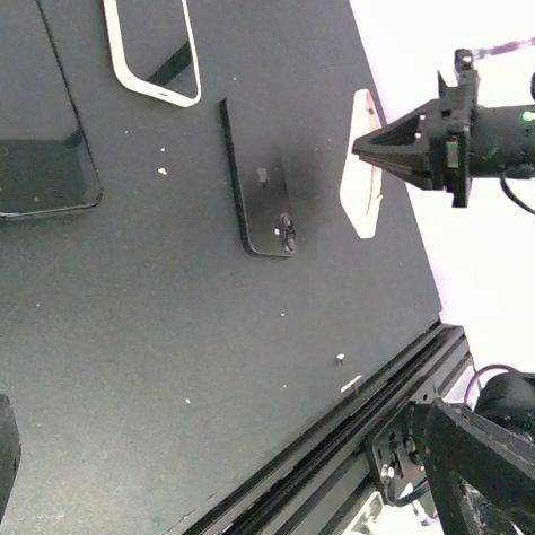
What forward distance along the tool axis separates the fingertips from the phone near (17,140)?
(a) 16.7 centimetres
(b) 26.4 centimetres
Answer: a
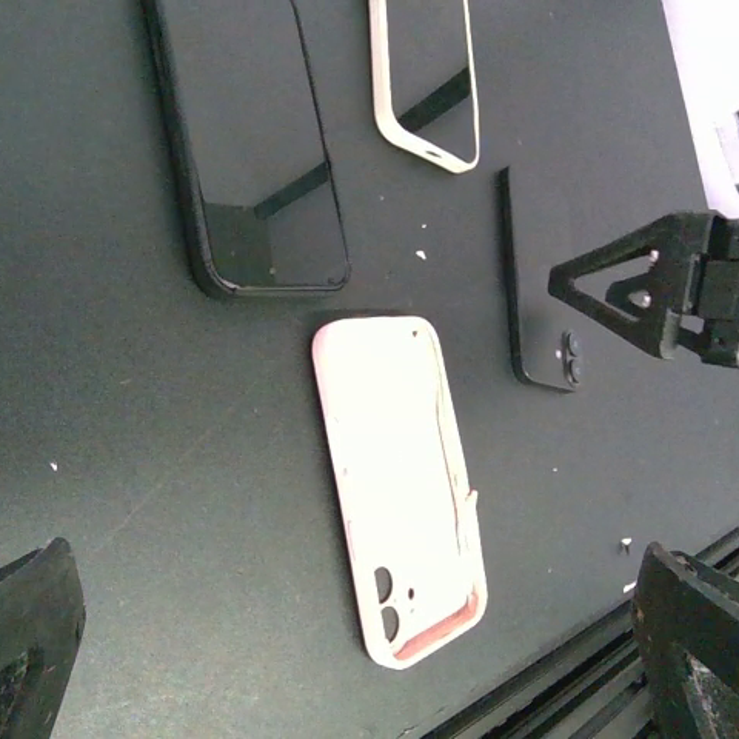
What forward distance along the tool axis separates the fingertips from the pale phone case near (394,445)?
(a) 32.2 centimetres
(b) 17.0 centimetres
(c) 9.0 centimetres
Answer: b
